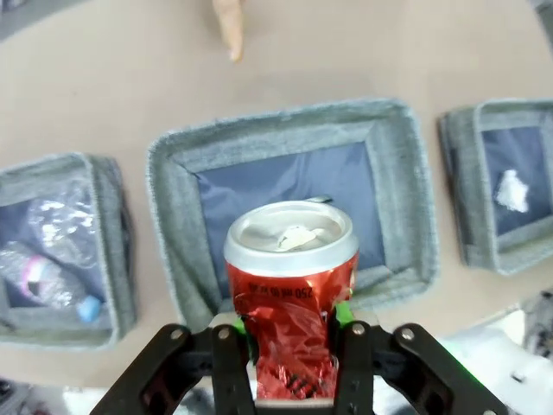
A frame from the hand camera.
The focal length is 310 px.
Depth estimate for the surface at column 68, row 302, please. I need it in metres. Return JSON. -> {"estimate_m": 0.322}
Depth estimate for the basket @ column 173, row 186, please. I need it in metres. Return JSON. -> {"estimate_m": 0.344}
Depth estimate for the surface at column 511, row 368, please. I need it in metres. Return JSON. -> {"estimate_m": 0.417}
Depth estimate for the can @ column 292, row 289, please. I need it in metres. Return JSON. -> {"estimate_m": 0.100}
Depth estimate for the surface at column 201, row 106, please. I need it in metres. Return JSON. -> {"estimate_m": 0.369}
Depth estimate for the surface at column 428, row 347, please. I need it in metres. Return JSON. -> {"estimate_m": 0.092}
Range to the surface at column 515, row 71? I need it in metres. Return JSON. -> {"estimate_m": 0.405}
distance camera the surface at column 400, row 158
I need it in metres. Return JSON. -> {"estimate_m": 0.362}
